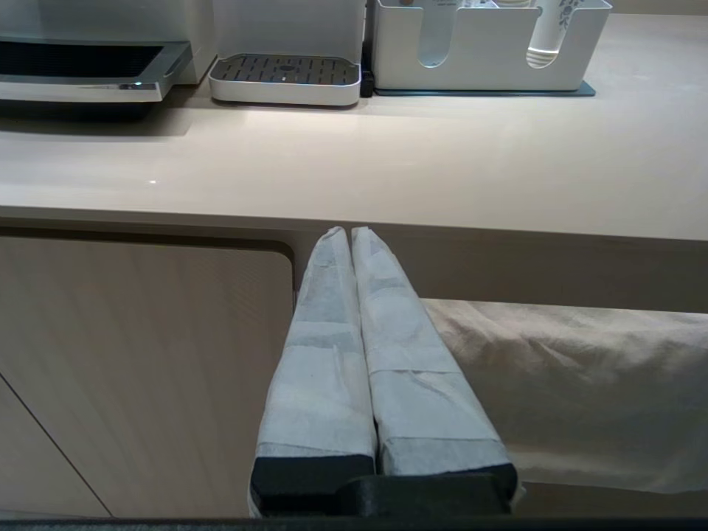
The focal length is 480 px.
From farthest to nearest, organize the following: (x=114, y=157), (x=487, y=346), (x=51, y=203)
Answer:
1. (x=487, y=346)
2. (x=114, y=157)
3. (x=51, y=203)

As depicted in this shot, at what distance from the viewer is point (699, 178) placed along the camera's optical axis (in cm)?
52.9

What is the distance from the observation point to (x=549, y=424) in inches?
31.75

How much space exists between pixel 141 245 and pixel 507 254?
1.124ft

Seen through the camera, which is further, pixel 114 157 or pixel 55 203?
pixel 114 157

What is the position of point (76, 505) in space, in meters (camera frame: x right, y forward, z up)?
(-0.590, 0.966, -0.512)

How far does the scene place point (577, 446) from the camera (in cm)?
81.0

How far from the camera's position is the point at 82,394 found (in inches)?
25.22

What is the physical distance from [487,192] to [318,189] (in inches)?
6.43

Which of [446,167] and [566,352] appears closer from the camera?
[446,167]

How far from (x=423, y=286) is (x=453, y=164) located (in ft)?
0.44

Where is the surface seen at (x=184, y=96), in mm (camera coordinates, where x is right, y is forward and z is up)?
(-217, 602, 216)

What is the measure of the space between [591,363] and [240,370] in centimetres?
53.5

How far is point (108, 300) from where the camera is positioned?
1.638 ft

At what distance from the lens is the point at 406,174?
1.642ft

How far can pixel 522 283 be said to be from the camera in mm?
490

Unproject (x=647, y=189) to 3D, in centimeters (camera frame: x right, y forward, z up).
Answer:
(28.9, 50.8, 7.6)

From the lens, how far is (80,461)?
80.2 cm

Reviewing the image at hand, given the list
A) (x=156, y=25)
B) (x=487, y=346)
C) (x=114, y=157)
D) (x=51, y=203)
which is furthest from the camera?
(x=487, y=346)

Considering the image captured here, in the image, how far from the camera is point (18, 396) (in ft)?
2.14

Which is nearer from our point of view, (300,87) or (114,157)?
(114,157)

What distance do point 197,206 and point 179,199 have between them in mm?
21

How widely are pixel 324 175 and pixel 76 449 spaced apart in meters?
0.66
